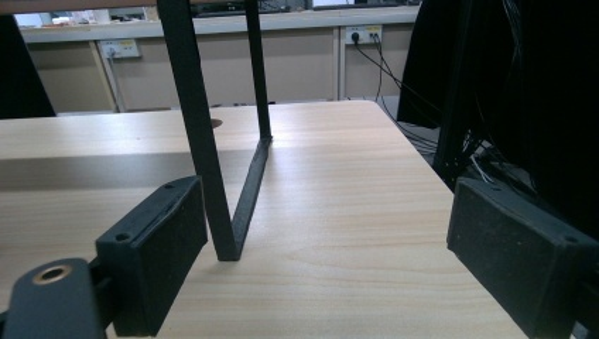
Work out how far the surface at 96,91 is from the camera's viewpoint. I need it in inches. Its depth is about 42.6 in.
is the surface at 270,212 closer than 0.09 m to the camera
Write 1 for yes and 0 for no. 0
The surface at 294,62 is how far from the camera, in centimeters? Looks like 110.3 cm.
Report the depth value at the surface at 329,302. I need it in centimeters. It's about 12.1 cm away.
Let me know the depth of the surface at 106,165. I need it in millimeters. Its depth is about 249 mm.
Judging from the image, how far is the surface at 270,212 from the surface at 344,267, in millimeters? Looks like 58 mm.
